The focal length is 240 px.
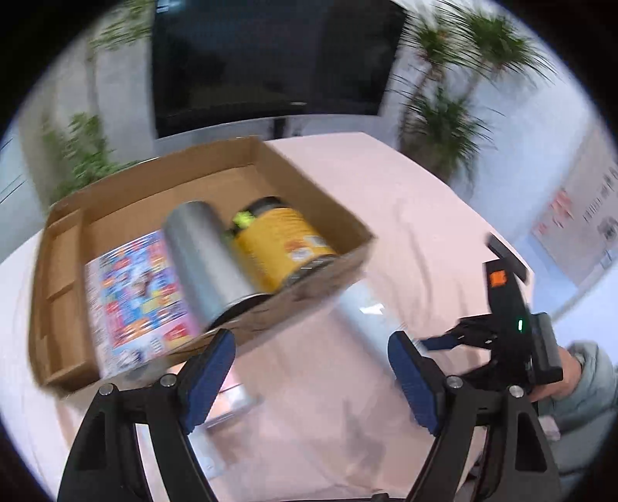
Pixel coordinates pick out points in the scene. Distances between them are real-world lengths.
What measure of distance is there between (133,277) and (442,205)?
653mm

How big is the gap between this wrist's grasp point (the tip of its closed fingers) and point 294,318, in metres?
0.182

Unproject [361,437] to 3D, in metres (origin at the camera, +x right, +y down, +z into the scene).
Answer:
(0.062, 0.206, 0.222)

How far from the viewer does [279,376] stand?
259mm

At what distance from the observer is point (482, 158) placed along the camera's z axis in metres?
1.045

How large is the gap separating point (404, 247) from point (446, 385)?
369 millimetres

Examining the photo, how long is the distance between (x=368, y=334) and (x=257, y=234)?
0.592 ft

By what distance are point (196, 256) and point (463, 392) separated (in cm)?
25.0

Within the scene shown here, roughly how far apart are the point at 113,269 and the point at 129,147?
0.933 metres

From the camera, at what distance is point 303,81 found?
73.3 cm

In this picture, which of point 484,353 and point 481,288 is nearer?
point 484,353

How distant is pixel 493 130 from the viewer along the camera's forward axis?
2.954ft

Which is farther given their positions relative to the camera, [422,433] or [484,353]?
[484,353]

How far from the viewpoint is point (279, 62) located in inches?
24.73

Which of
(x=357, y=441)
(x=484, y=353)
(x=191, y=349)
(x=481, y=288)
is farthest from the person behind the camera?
(x=481, y=288)

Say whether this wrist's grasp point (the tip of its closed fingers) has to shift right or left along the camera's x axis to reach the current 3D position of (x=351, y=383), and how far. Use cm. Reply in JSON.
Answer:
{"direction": "right", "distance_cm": 5.3}

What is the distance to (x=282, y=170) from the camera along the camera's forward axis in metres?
0.402

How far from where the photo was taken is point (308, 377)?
264 millimetres

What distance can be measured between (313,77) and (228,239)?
860 millimetres

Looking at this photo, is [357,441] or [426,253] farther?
[426,253]

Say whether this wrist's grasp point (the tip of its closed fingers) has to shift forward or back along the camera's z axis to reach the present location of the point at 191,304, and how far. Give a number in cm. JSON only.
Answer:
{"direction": "forward", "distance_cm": 8.3}

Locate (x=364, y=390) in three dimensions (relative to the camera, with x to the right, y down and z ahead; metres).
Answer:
(0.068, 0.158, 0.262)

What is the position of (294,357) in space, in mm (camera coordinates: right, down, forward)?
(-18, 116, 277)

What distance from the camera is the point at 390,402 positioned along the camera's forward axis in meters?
0.254

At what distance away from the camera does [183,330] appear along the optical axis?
20.0 centimetres

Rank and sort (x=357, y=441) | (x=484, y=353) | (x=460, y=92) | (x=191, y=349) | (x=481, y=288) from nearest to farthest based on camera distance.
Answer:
(x=191, y=349), (x=357, y=441), (x=484, y=353), (x=481, y=288), (x=460, y=92)

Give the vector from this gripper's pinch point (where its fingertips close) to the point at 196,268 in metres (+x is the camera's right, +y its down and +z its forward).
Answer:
(-0.116, -0.029, 0.096)
